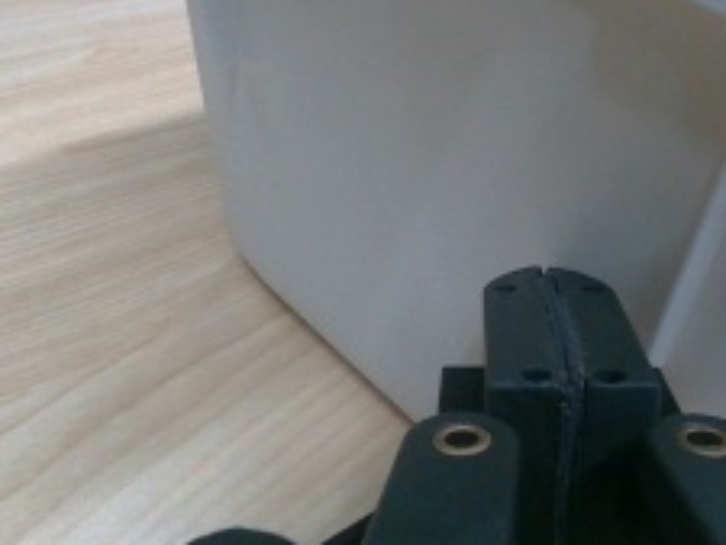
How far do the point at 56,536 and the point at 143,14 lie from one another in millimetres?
249

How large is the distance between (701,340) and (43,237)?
0.609 ft

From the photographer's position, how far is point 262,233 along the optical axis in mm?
186

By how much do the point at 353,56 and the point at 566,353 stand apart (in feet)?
0.212

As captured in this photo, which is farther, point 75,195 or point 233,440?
point 75,195

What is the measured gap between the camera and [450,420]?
0.075 m

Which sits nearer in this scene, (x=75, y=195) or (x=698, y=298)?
(x=698, y=298)

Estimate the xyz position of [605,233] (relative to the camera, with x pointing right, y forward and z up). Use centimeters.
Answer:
(3.3, 9.1, 0.5)

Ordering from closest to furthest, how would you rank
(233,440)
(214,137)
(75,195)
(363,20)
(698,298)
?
(698,298) < (363,20) < (233,440) < (214,137) < (75,195)

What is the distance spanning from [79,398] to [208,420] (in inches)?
1.20

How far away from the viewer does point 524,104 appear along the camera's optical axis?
92 millimetres

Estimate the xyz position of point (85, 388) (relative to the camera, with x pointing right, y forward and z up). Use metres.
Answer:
(-0.064, 0.174, -0.028)

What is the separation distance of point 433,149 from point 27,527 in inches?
4.35

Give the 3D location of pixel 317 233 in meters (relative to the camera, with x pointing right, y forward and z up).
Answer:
(-0.010, 0.168, 0.009)

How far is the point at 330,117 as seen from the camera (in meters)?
0.137

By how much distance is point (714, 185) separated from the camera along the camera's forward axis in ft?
0.250

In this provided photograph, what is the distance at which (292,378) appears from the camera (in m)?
0.177

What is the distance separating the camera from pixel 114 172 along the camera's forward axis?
0.238 metres

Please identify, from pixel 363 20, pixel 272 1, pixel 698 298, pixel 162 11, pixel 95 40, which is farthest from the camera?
pixel 162 11

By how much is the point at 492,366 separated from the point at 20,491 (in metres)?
0.117

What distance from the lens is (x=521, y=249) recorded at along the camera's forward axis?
0.106 m

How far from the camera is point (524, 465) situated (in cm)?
7.8

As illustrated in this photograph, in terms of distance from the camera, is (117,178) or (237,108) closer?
(237,108)
